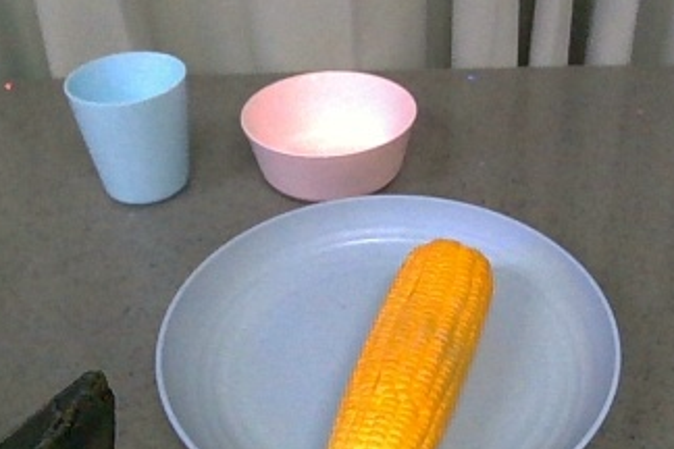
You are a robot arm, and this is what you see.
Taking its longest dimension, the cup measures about 4 inches.
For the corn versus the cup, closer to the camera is the corn.
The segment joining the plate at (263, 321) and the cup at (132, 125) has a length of 6 inches.
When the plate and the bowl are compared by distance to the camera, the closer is the plate.
